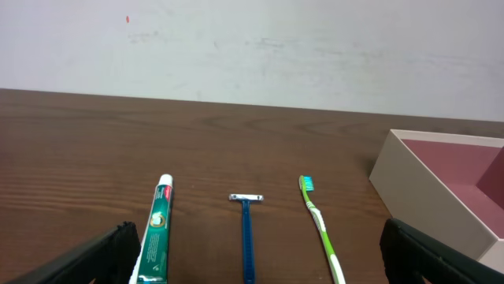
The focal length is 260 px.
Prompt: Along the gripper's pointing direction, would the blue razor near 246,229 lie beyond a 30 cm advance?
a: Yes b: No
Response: b

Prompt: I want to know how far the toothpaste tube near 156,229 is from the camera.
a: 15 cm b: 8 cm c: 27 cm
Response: c

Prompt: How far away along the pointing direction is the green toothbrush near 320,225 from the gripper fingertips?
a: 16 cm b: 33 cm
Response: a

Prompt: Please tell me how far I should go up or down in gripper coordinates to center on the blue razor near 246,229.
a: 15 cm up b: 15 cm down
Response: b

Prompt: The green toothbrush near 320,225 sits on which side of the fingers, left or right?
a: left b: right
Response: b

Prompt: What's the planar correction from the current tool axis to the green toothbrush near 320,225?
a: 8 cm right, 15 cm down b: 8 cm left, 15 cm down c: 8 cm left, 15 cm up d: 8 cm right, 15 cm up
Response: a

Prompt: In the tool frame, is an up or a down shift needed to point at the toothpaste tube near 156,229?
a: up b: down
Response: b

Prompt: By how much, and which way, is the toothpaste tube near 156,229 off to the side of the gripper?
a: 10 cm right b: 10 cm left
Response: b

